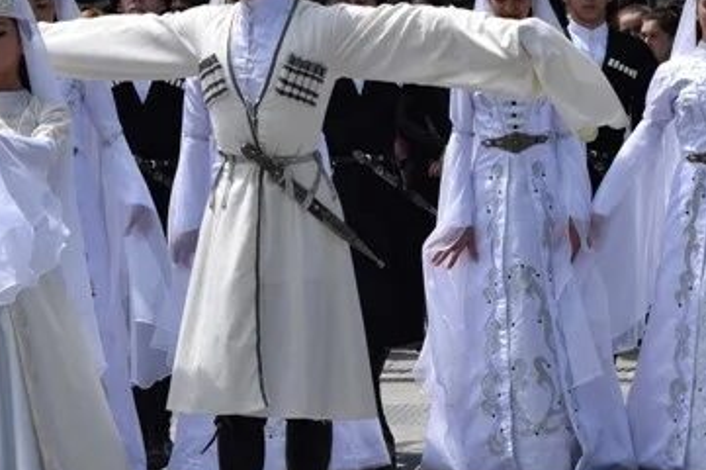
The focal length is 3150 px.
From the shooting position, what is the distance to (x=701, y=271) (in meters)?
11.4

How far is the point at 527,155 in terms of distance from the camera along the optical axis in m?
11.3

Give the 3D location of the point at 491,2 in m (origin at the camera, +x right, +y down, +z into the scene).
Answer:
(0.48, -0.81, 10.98)

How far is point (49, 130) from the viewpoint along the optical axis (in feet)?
27.3

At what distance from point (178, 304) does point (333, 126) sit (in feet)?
2.82

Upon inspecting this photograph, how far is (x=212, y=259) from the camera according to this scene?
328 inches

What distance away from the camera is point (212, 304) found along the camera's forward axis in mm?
8288

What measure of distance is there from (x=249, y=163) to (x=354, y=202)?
10.5ft

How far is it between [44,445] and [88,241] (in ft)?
11.1

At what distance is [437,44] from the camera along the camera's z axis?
8140mm

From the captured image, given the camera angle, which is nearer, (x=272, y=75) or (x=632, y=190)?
(x=272, y=75)

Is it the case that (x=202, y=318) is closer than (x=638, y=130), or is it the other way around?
(x=202, y=318)

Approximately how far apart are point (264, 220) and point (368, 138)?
331 centimetres

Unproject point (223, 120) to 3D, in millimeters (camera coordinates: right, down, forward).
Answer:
(-342, -303, 8339)

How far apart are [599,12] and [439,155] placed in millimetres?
886

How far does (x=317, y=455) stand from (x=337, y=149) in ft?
10.7

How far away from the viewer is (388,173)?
1161cm

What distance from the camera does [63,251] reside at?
8323 millimetres

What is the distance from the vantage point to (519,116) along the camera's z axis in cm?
1127

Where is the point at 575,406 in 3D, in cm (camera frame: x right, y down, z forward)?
(80, 61, 1129)
